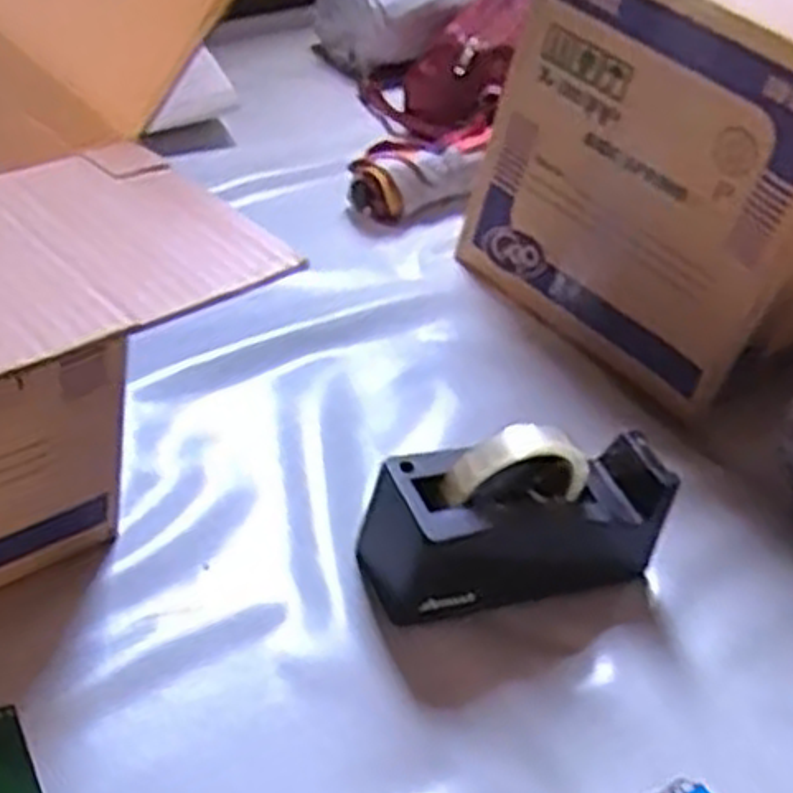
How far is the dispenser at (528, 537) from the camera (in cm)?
70.5
